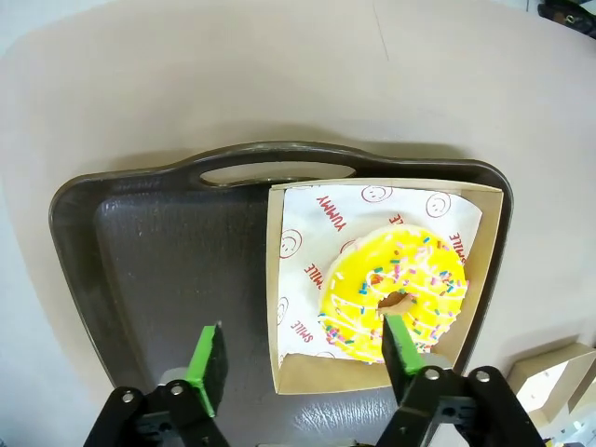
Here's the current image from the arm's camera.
[request] Check whether the distance from the camera to point (204,432) exceeds 2 inches. True or false?
[reply] True.
[request] Measured from the camera, is point (404,146) farther than point (550,255)? True or false?
[reply] False.
[request] Please compute the straight-line distance between point (142,294) and point (404,146). (in inches)
[reply] 7.9 inches.
[request] camera to point (127,392) longer than camera to point (392,194)? True or false?
[reply] False.
[request] Determine the distance from point (550,255) to point (416,188). (in inches)
[reply] 6.5 inches.
[request] the camera and point (142,294) less than 20 inches apart? True or false?
[reply] True.
[request] What is the depth value of point (416,188)? (in inches)
[reply] 7.1 inches.
